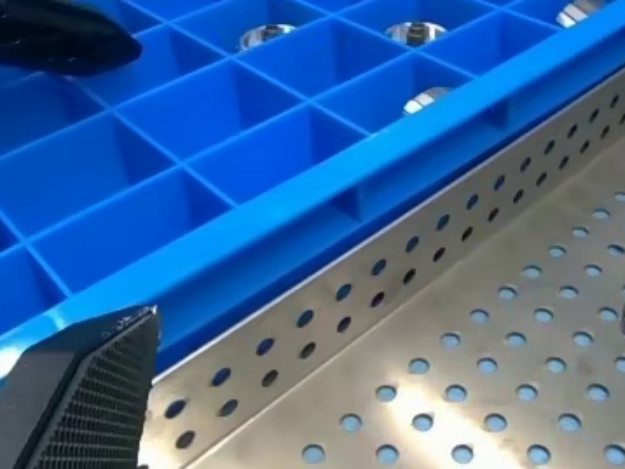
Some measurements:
Please verify whether the lens is less than 24 inches from point (599, 4). Yes or no? -> yes
Please verify whether the lens is less than 6 inches from point (283, 227). Yes or no? -> no
Please verify whether the lens is less than 8 inches from point (196, 84). Yes or no? -> no
Please verify whether the lens is less than 7 inches from point (54, 58). Yes or no? -> no
Please verify whether the lens is less than 20 inches from point (20, 246). Yes or no? -> yes
Please verify whether the lens is less than 5.1 inches from point (601, 307). Yes or no? -> no
Say the depth of point (192, 110). I need it in inches. -> about 11.6 inches
